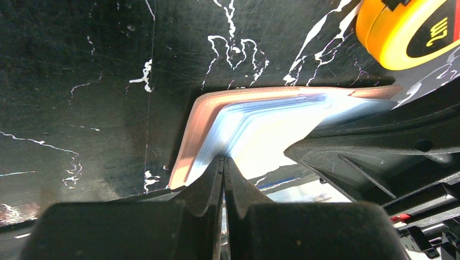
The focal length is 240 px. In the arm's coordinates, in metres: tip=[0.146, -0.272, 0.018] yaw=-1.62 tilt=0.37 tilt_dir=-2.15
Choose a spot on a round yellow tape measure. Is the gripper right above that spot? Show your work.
Round yellow tape measure: pixel (408, 32)
Spot straight below the gripper: (216, 144)
Gap right in the image ≈ 0.065 m
Gap up in the image ≈ 0.086 m
Image right, in the arm's axes = (cos(yaw), sin(yaw)) = (cos(-1.62), sin(-1.62)) = (-0.049, -0.999)
Image up, in the arm's axes = (-sin(yaw), cos(yaw)) = (0.999, -0.049)
Move = gap right × image right + gap up × image up = 0.065 × (-0.049, -0.999) + 0.086 × (0.999, -0.049) = (0.083, -0.069) m
Goal = tip + move = (0.146, -0.272) + (0.083, -0.069) = (0.229, -0.341) m
Distance to move = √(0.083² + (-0.069)²) = 0.108 m
Lined up (within 0.02 m)? 0.108 ≥ 0.02, so no
